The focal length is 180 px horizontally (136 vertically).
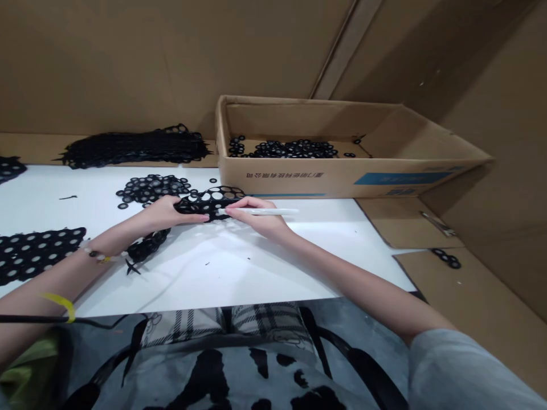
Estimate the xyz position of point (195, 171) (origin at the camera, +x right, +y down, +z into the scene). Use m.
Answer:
(-0.198, -0.113, 0.429)

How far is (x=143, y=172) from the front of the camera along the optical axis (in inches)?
14.99

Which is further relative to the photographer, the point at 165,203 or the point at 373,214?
the point at 373,214

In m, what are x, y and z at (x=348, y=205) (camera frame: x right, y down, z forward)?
(0.173, 0.000, 0.468)

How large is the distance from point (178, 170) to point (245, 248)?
1.007 feet

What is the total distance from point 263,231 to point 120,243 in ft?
0.673

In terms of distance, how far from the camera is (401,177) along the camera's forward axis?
40.8 centimetres

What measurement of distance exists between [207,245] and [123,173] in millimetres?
313

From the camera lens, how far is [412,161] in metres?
0.362

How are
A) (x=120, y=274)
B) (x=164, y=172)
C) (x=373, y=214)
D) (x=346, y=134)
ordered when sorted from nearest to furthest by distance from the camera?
(x=120, y=274) → (x=164, y=172) → (x=373, y=214) → (x=346, y=134)

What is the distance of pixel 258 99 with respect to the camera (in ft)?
1.431

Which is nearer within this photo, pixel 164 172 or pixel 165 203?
pixel 165 203

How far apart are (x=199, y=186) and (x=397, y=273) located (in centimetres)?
45.3

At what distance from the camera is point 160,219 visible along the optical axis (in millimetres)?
237

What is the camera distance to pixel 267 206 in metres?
0.299

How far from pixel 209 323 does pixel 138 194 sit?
1.356ft

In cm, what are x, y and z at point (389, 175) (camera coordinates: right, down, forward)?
(21.8, -7.5, 39.3)

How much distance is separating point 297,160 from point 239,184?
11.5 cm

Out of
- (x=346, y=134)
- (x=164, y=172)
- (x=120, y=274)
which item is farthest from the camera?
(x=346, y=134)

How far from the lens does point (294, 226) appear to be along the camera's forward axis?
1.283ft

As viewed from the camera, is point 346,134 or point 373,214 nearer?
point 373,214

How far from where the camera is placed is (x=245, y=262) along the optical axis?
1.007ft

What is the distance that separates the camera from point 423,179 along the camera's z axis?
16.85 inches
